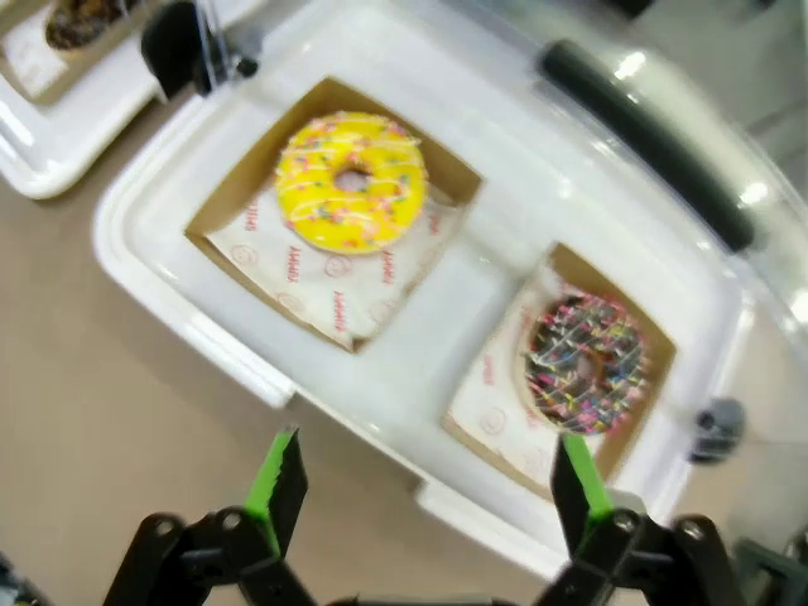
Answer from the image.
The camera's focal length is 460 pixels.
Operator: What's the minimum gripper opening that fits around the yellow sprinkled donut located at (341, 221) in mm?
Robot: about 92 mm
